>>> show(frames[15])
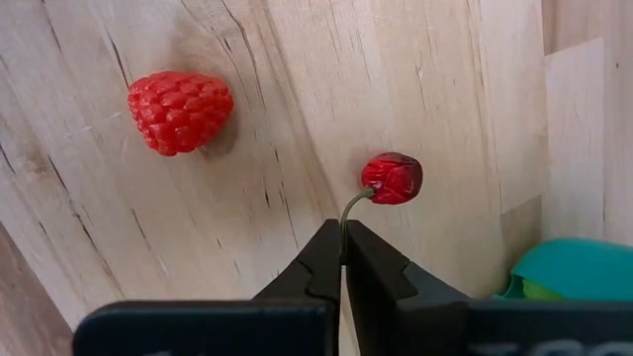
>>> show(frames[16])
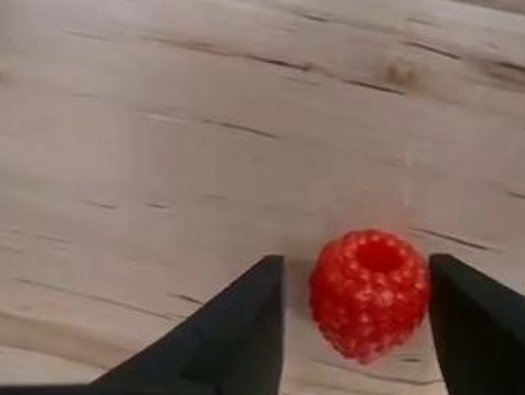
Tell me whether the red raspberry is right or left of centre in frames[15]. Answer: left
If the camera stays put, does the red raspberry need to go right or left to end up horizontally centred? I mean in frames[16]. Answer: left
